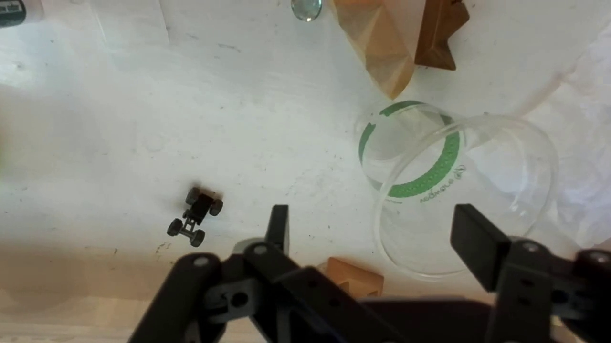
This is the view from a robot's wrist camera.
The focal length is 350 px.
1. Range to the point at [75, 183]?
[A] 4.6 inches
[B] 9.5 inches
B
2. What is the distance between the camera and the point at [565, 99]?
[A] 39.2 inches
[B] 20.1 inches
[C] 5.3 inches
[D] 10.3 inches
D
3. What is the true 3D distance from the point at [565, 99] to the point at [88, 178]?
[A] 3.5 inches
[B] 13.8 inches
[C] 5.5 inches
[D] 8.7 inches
B
